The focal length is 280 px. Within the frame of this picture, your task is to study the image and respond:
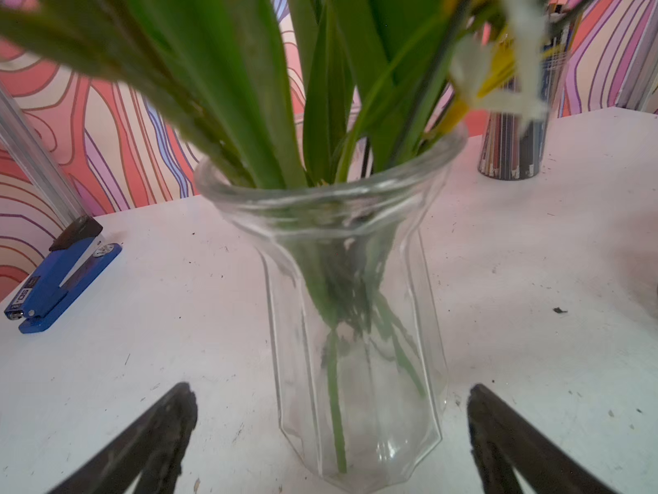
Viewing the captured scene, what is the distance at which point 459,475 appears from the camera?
0.16m

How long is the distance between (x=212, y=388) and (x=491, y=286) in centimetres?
26.5

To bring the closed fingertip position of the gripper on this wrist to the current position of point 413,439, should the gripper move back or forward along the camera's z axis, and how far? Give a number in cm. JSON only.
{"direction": "forward", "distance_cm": 8.4}

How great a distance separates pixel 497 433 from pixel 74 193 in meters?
0.74

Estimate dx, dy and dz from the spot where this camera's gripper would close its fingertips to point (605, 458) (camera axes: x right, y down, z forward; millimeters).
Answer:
(159, 64, 65)

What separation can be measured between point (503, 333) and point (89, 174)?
0.72m

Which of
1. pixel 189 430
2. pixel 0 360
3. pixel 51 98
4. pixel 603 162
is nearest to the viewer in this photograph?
pixel 189 430

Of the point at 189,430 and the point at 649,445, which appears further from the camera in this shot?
the point at 649,445

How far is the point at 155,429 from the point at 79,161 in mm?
651

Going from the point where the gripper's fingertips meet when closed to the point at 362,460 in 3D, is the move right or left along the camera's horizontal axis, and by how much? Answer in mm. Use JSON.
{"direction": "right", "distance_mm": 22}

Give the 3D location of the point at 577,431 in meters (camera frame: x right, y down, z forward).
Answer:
(0.152, 0.106, 0.172)

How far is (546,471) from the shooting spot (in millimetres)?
63

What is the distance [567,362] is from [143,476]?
0.26 metres

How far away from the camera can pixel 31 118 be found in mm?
475

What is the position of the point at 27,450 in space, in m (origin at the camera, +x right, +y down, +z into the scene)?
(-0.231, 0.146, 0.211)

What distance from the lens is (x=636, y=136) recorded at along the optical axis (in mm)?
462

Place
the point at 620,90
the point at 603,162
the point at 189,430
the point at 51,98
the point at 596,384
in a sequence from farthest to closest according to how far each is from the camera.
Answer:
the point at 620,90, the point at 51,98, the point at 603,162, the point at 596,384, the point at 189,430

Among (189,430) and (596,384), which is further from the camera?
(596,384)

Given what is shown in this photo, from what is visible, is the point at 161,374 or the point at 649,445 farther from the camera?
the point at 161,374

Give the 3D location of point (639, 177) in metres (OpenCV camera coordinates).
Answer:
(0.415, -0.087, 0.371)

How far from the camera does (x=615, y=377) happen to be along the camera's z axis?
7.55 inches

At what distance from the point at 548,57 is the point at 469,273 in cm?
26.8

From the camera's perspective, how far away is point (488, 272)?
0.28 metres

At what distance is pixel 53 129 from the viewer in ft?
1.60

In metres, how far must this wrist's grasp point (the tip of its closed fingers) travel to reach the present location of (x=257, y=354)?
0.17

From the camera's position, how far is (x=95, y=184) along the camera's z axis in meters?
0.55

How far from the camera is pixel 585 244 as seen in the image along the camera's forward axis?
0.29 metres
